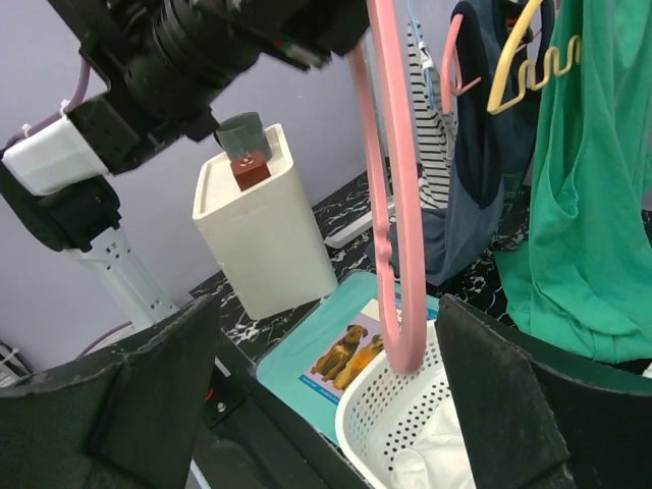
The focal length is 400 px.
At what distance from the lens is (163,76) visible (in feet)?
0.782

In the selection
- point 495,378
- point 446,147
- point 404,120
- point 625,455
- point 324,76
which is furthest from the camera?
point 324,76

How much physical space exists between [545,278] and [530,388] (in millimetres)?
555

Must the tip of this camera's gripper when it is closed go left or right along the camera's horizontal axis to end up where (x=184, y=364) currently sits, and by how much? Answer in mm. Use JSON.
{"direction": "left", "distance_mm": 38}

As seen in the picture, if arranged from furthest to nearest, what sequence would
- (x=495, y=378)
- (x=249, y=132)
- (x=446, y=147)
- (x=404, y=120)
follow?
(x=249, y=132), (x=446, y=147), (x=404, y=120), (x=495, y=378)

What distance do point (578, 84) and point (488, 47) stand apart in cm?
11.0

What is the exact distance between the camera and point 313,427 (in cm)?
58.7

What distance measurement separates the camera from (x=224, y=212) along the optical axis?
2.186 feet

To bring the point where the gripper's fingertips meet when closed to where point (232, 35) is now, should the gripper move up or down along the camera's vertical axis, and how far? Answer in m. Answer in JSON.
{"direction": "up", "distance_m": 0.127}

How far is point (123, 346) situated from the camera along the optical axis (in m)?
0.093

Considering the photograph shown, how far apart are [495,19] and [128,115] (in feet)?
1.438

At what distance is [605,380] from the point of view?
0.068 metres

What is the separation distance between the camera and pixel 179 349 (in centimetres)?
10.6

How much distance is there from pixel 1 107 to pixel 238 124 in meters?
0.400

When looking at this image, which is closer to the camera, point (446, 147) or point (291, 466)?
point (291, 466)

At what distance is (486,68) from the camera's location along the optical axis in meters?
0.478

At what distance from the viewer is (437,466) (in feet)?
1.485

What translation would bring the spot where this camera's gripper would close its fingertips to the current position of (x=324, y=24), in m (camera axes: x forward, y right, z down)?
(0.035, -0.001, -0.124)

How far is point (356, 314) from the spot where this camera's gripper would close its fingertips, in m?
0.600

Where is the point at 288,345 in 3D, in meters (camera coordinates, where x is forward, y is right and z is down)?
(0.724, -0.075, 0.176)

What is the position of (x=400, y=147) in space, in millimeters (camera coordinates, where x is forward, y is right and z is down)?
(143, 25, -36)

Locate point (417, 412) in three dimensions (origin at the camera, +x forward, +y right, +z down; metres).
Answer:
(0.556, 0.122, 0.229)

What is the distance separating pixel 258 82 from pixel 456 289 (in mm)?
643

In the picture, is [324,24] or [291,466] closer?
[324,24]

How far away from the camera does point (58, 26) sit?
68.6 centimetres

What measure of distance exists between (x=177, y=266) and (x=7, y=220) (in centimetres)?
33.2

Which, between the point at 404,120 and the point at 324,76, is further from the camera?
the point at 324,76
